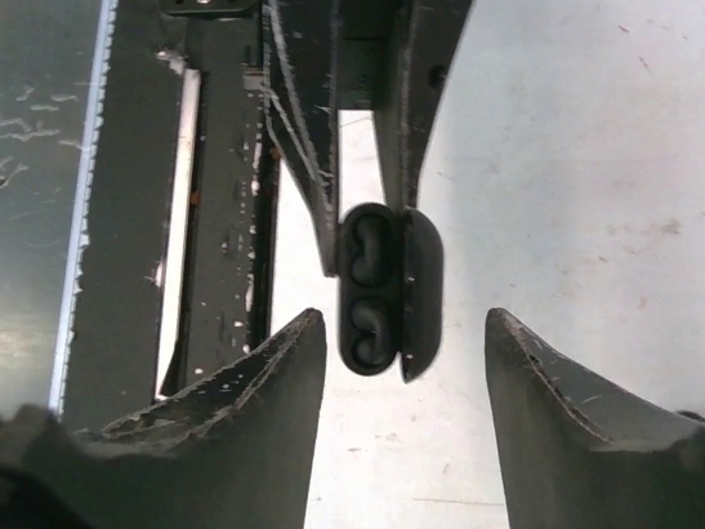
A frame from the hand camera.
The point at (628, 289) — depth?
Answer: 34.7 cm
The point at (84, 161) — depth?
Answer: 40.9 cm
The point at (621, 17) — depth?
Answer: 38.5 cm
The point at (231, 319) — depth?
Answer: 37.5 cm
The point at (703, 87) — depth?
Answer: 36.7 cm
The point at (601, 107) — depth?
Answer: 37.4 cm
